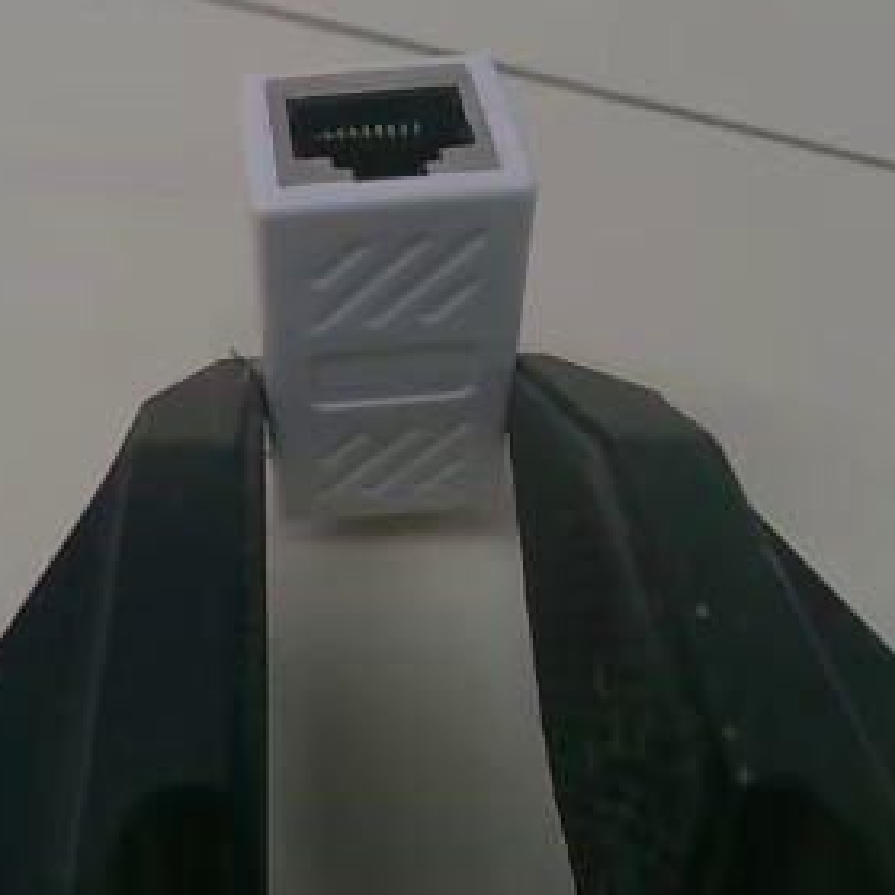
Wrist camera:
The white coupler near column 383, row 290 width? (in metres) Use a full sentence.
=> From the image, the width of the white coupler near column 383, row 290 is estimated at 0.019 metres.
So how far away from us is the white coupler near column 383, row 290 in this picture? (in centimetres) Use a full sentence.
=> The white coupler near column 383, row 290 appears at a camera distance of 9.2 centimetres.
